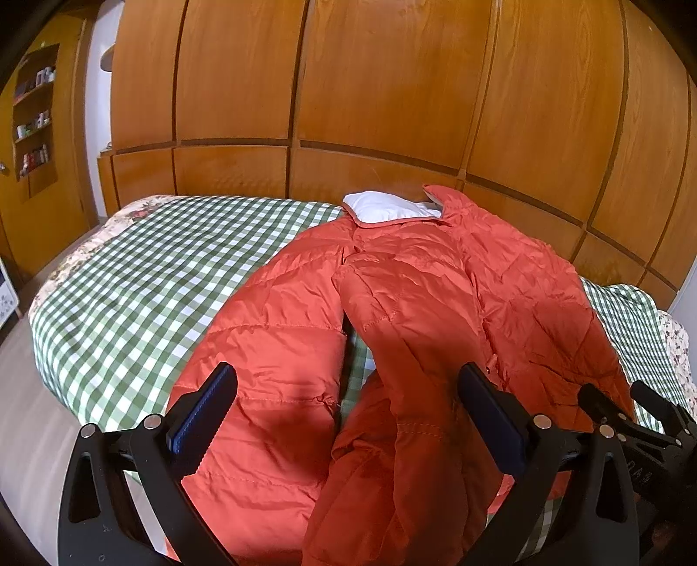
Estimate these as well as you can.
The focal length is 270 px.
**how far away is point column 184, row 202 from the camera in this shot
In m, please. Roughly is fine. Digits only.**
0.57

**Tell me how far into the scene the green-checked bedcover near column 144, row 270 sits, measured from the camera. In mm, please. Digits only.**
353

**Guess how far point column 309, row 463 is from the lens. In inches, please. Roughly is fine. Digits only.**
7

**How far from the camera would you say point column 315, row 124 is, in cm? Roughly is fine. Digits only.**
52

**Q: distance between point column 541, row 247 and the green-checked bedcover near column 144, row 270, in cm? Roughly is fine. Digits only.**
71

